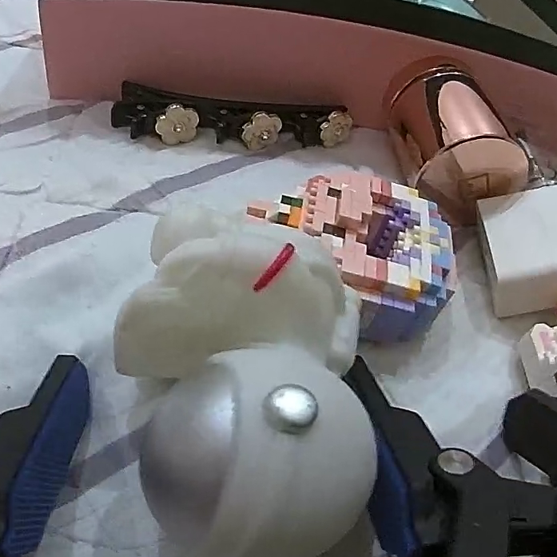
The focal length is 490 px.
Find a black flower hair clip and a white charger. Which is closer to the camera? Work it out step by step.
Black flower hair clip: at (233, 120), depth ≈ 17.7 cm
White charger: at (546, 256), depth ≈ 12.8 cm
Compare the depths: 12.8 < 17.7
Answer: white charger
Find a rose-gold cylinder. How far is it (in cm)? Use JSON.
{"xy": [457, 137], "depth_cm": 14.7}
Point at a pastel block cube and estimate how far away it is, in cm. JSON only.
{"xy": [378, 256], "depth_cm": 12.8}
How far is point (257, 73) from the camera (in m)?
0.184
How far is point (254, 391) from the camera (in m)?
0.072
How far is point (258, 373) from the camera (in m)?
0.075
